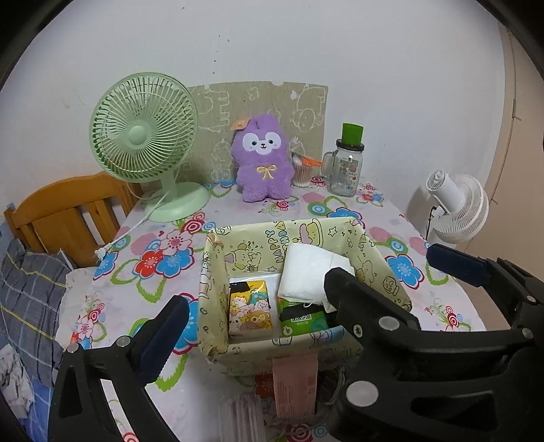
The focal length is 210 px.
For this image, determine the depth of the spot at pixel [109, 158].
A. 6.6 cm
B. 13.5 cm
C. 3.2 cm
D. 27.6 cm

D

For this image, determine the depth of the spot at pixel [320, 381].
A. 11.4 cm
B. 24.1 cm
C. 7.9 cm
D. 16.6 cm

D

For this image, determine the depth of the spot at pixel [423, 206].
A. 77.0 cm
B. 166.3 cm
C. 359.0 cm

A

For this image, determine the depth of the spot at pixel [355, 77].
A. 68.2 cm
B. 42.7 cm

B

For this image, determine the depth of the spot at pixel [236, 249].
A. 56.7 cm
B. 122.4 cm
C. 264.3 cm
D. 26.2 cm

D

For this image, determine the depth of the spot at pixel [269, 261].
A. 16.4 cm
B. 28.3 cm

B

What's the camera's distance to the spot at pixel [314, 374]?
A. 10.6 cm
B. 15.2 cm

B

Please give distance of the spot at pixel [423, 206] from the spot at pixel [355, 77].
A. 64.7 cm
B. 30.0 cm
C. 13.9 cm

A

